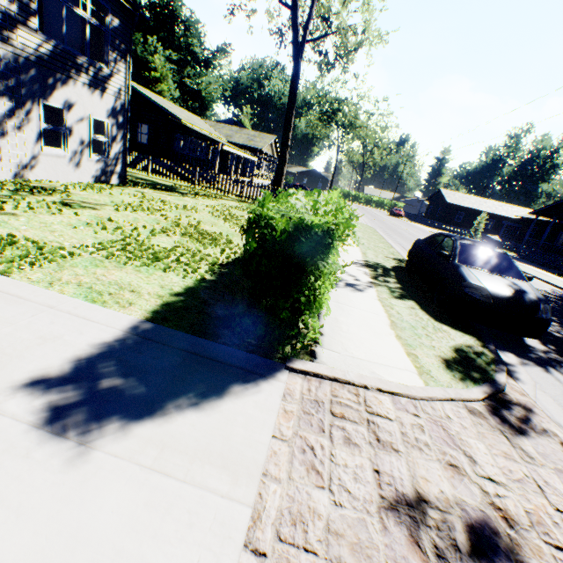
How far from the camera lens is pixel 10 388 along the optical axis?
2205mm

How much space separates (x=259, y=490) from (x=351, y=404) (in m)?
1.31

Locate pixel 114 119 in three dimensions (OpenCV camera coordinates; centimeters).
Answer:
(-714, -695, 1206)

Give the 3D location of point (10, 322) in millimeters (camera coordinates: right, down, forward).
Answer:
(-2781, 421, 2895)

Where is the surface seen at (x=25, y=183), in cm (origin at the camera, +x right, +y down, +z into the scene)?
(-815, -312, 895)

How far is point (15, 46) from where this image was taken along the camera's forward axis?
8062mm

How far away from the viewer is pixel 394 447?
249 cm

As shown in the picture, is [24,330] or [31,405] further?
[24,330]

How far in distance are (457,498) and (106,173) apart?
49.8ft

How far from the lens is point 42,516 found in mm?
1537

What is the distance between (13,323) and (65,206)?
239 inches

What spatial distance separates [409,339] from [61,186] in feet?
38.5

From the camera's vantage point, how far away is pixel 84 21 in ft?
33.2

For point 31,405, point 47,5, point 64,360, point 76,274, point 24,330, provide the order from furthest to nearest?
point 47,5 > point 76,274 > point 24,330 > point 64,360 > point 31,405

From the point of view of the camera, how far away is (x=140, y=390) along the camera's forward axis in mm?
2475

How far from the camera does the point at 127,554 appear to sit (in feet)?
4.84

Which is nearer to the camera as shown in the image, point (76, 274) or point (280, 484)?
point (280, 484)

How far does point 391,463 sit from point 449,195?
187 feet

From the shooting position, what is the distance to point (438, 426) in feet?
9.36

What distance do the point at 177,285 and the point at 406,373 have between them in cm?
363

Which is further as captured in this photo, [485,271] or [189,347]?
[485,271]

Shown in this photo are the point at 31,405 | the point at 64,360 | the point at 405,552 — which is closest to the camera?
the point at 405,552

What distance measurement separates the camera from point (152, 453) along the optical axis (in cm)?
199
